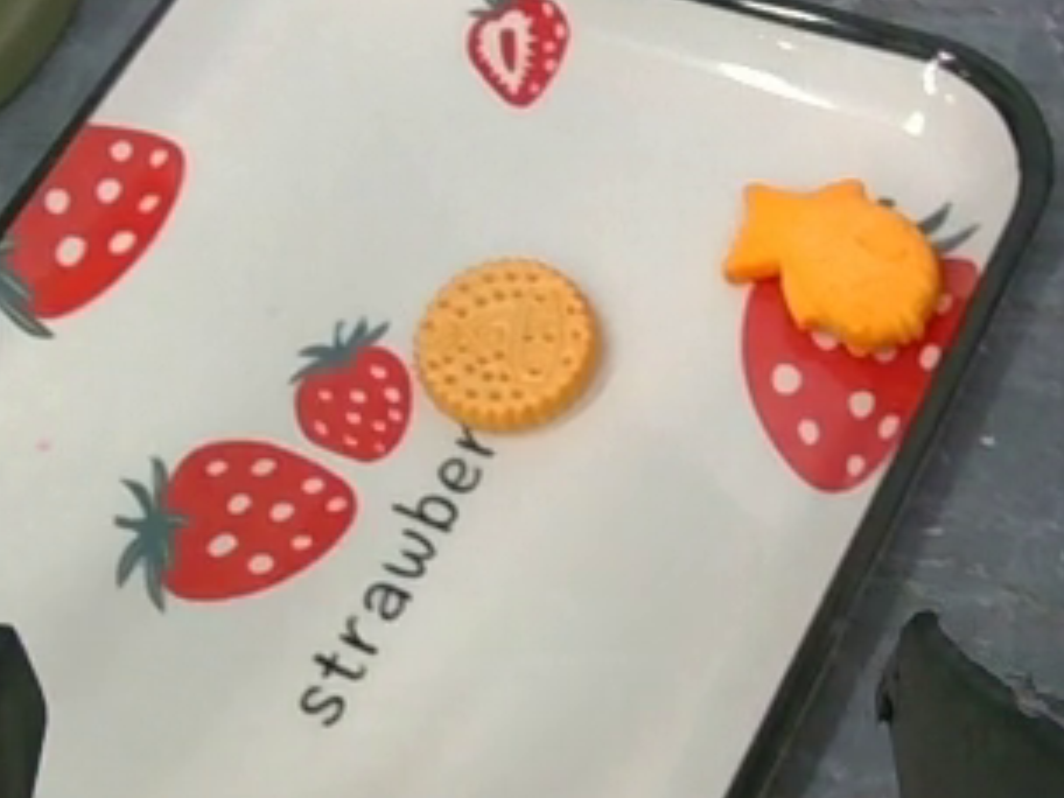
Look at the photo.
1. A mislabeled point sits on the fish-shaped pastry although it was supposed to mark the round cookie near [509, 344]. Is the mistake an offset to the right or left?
right
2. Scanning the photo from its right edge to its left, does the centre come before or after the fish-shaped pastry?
after
